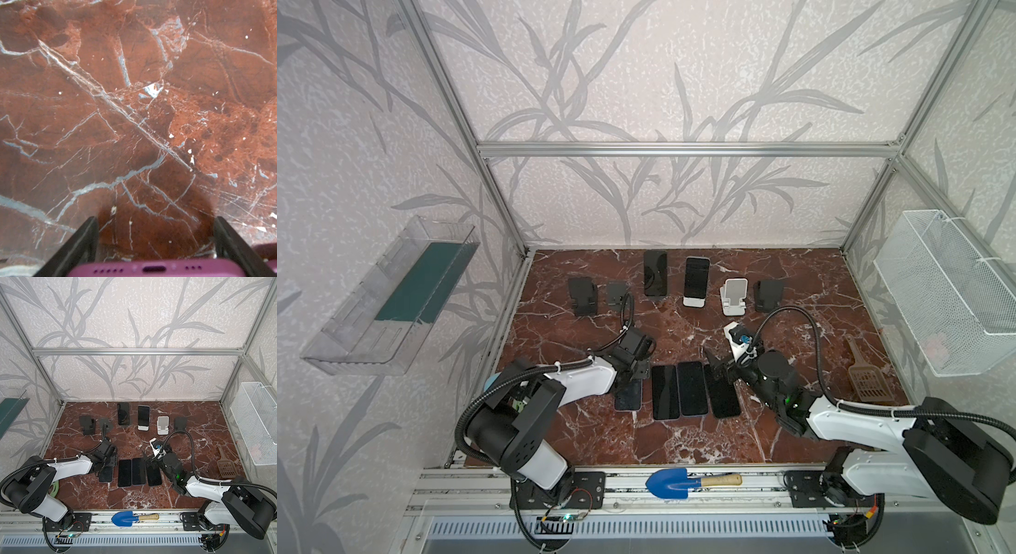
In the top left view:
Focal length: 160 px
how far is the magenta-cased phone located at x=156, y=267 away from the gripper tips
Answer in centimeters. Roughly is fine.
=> About 4 centimetres
